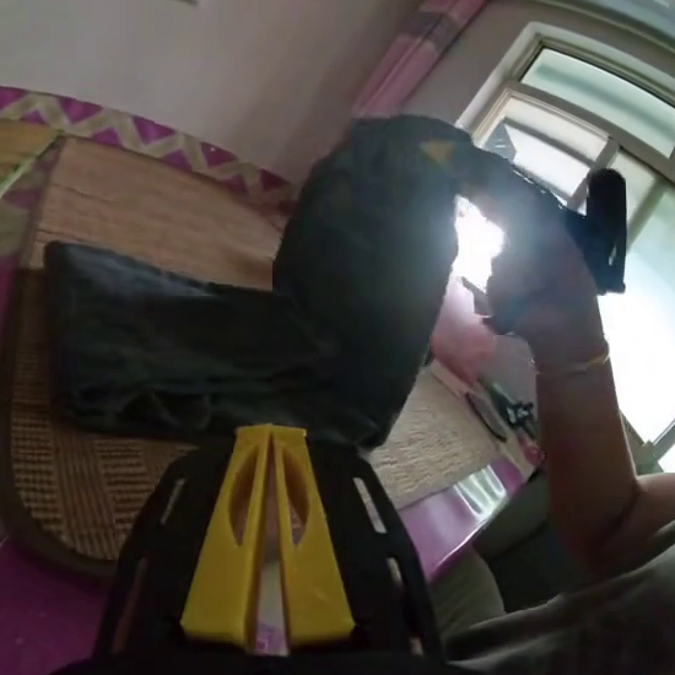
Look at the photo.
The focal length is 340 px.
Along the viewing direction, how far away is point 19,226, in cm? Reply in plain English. In this image, the depth of point 19,226 is roughly 35.7 centimeters.
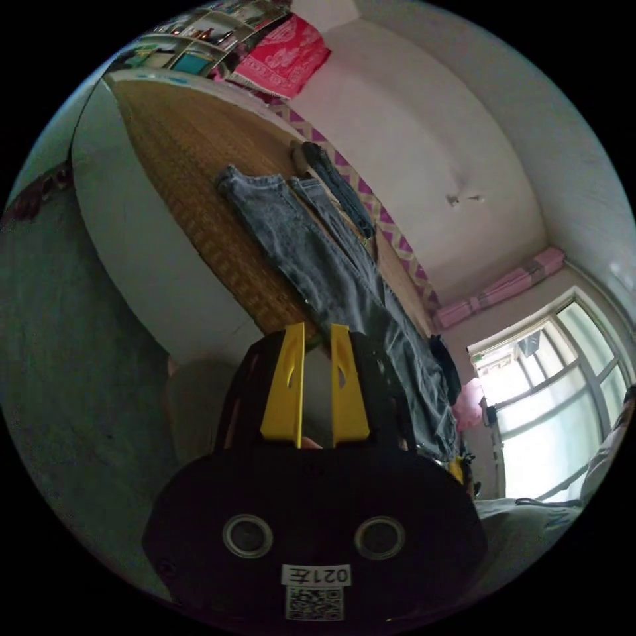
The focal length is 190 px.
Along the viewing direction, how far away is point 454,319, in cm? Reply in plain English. In this image, the depth of point 454,319 is roughly 187.8 centimeters.
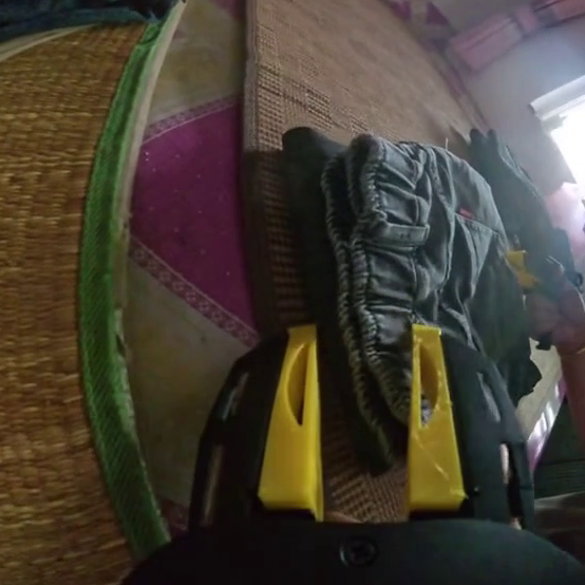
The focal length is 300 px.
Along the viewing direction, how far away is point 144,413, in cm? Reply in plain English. In this image, the depth of point 144,413 is roughly 13.5 centimeters.
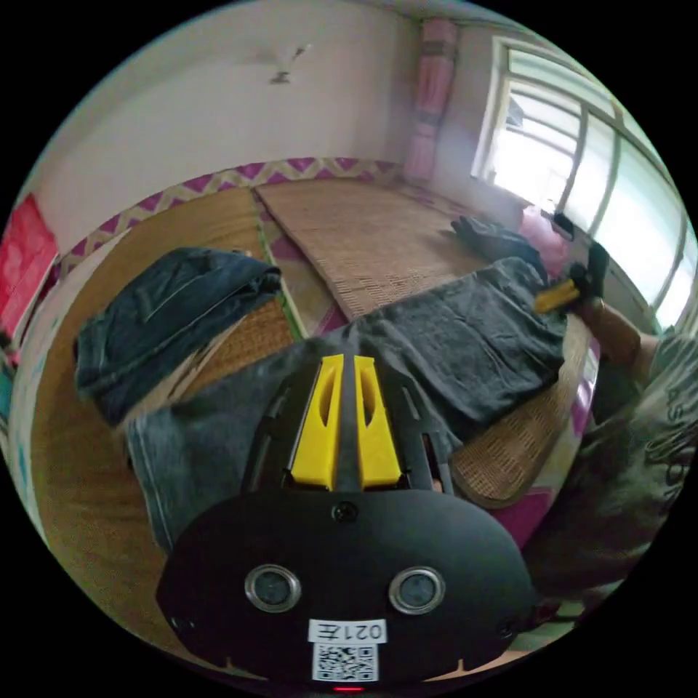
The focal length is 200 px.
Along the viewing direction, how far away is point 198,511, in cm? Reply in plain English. In this image, the depth of point 198,511 is roughly 14.6 centimeters.
